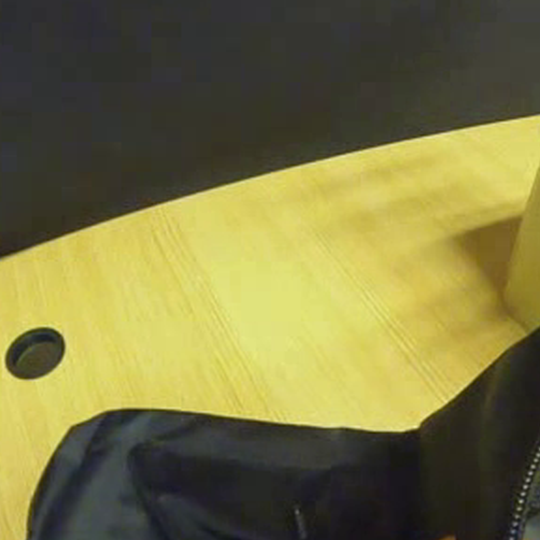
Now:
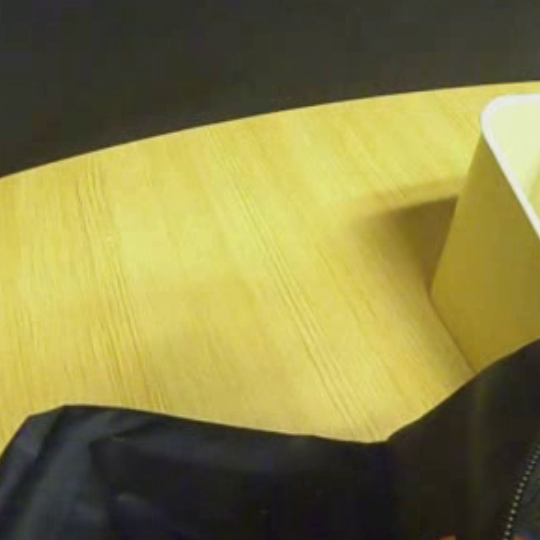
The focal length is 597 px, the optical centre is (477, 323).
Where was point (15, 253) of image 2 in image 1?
[106, 297]
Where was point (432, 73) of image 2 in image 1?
[463, 114]
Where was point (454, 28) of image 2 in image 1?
[481, 71]
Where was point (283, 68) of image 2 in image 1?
[336, 115]
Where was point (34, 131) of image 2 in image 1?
[109, 181]
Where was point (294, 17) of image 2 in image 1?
[347, 67]
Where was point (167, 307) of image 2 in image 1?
[270, 333]
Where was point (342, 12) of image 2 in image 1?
[387, 60]
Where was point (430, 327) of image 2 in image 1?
[513, 331]
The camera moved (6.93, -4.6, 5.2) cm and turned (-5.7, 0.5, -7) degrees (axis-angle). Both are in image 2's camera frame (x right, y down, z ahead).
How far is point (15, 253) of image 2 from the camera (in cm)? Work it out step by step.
In image 1: (106, 297)
Lens distortion: too large to triangulate
Estimated depth ~ 40.7 cm
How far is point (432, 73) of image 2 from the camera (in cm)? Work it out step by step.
In image 1: (463, 114)
Lens distortion: too large to triangulate
Estimated depth ~ 63.0 cm
